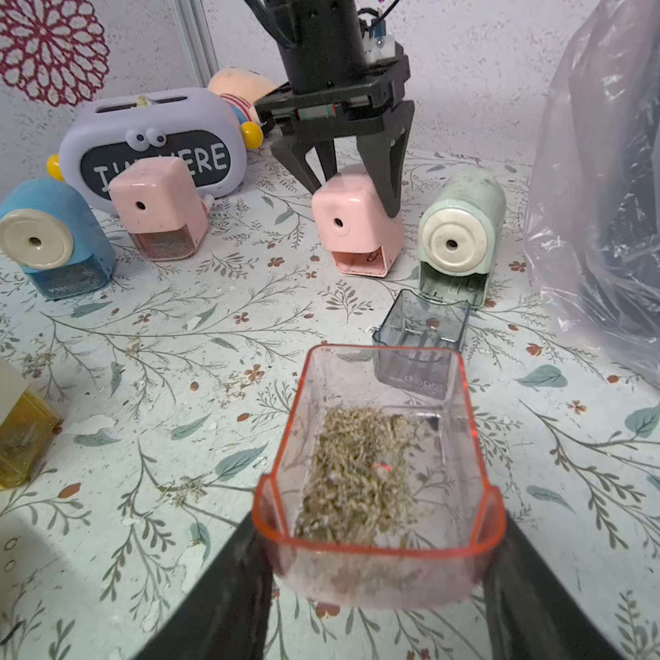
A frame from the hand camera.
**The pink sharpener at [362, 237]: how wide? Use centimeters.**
About 6.0 centimeters

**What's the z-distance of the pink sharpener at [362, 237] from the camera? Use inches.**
About 12.1 inches

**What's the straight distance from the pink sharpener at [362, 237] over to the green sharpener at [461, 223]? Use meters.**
About 0.088 meters

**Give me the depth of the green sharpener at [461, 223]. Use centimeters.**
About 25.4 centimeters

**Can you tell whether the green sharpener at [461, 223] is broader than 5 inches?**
No

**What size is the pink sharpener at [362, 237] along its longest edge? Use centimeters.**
About 8.8 centimeters

